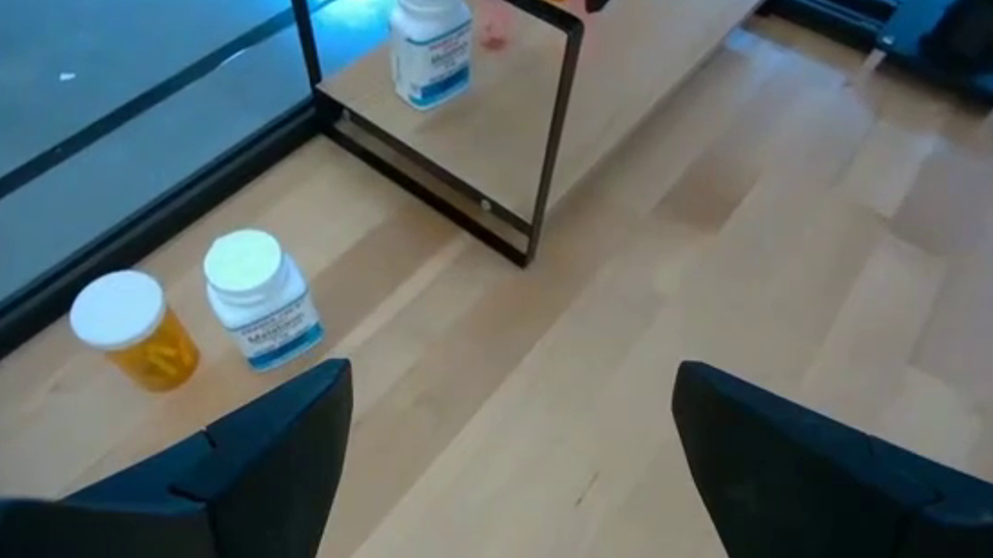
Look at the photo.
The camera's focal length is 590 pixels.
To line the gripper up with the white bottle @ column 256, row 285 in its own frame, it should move 11.2 centimetres left and 4.0 centimetres down.
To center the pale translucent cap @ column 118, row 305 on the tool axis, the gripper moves 18.6 centimetres left and 5.2 centimetres down.
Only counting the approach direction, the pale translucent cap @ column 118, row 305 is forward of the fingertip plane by 18.2 centimetres.
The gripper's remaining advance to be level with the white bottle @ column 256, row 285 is 17.8 centimetres.
